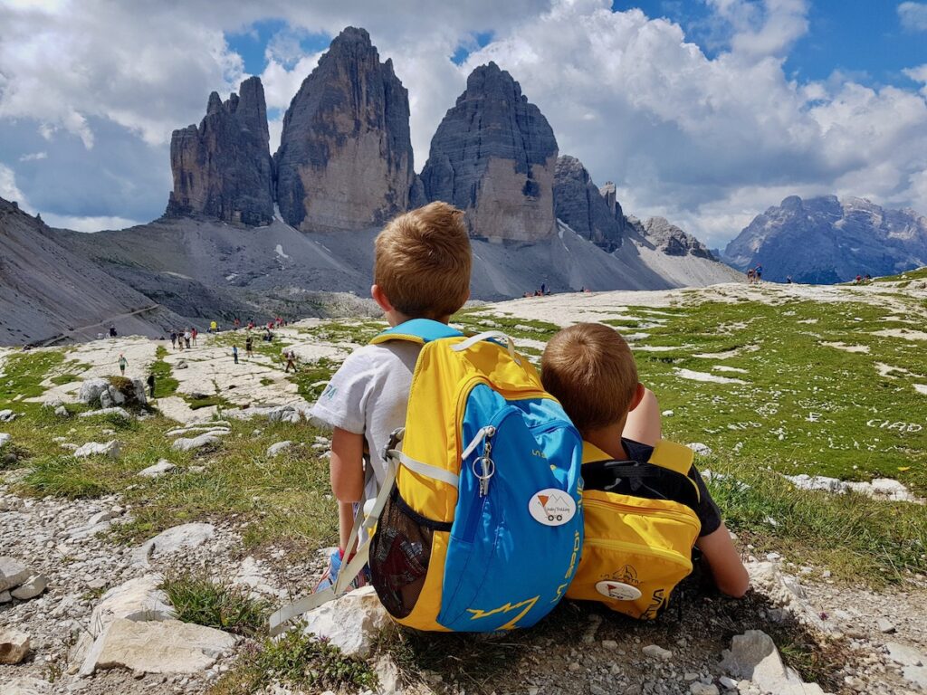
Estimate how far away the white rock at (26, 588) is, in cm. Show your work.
Opposite edges: (14, 599), (45, 576)
True size ~ 36.1 cm
Size in pixels = sqrt((45 - 14)**2 + (599 - 576)**2) = 39 px
Focal length ~ 520 px
Distance = focal length * true size / size in pixels = 520 * 36.1 / 39 = 481.3 cm
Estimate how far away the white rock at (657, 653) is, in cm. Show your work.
Opposite edges: (642, 647), (671, 658)
True size ~ 21.0 cm
Size in pixels = sqrt((671 - 642)**2 + (658 - 647)**2) = 31 px
Distance = focal length * true size / size in pixels = 520 * 21.0 / 31 = 352.3 cm
